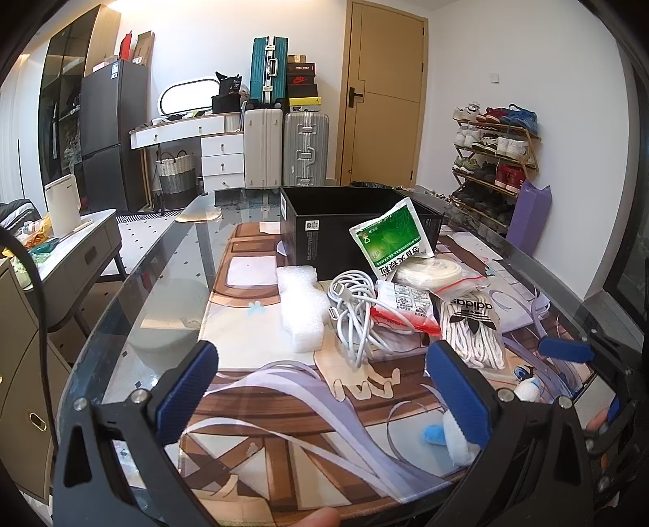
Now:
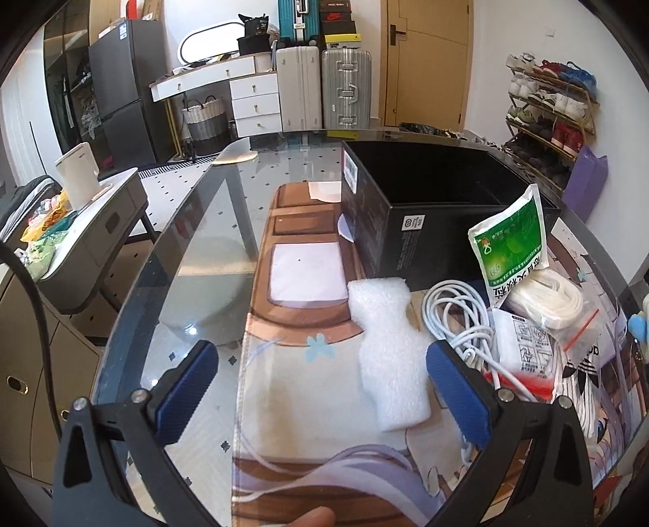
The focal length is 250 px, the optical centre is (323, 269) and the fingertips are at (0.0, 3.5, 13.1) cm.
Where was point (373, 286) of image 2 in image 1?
[291, 269]
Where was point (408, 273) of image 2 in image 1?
[317, 264]
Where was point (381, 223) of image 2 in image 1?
[294, 230]
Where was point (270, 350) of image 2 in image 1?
[224, 310]
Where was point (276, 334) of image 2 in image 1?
[229, 302]
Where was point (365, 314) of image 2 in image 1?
[284, 283]
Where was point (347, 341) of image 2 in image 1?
[275, 304]
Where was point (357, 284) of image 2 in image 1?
[282, 268]
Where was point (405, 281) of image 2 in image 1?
[316, 269]
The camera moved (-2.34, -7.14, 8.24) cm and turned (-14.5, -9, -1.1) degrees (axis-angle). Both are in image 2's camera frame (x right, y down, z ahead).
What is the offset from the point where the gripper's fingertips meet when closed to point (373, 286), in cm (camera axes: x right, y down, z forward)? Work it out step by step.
Match in image 1: (291, 269)
Lens distortion: small
Corrected for the turn = (291, 269) rotated by (14.5, 9, 1.1) degrees = (331, 204)
Disparity in y = 204 - 286 = -82 px
Pixels from centre = 204 - 269 = -65 px
Depth = (focal length * move down - pixels from centre * move ahead) / disparity = (250 * (-7.14) - (-65) * 8.24) / (-82) = (-1785 - (-535.6)) / (-82) = -1249.4 / (-82) = 15.2 cm
Right of the camera = (x - centre x) * depth / focal length = (373 - 323) * 15.2 / 250 = 3.0 cm
Down from the camera = (y - centre y) * depth / focal length = (286 - 269) * 15.2 / 250 = 1.0 cm
Offset = (right, down, depth) - fingertips = (3.0, 1.0, 15.2) - (0.0, 3.5, 13.1) = (3.0, -2.5, 2.1) cm
Between the fingers? no
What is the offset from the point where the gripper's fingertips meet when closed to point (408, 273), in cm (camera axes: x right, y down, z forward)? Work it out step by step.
Match in image 1: (317, 264)
Lens distortion: small
Corrected for the turn = (317, 264) rotated by (14.5, 9, 1.1) degrees = (358, 199)
Disparity in y = 199 - 273 = -74 px
Pixels from centre = 199 - 269 = -70 px
Depth = (focal length * move down - pixels from centre * move ahead) / disparity = (250 * (-7.14) - (-70) * 8.24) / (-74) = (-1785 - (-576.8)) / (-74) = -1208.2 / (-74) = 16.3 cm
Right of the camera ~ 5.8 cm
Down from the camera ~ 0.2 cm
Offset = (right, down, depth) - fingertips = (5.8, 0.2, 16.3) - (0.0, 3.5, 13.1) = (5.8, -3.3, 3.2) cm
Between the fingers? no
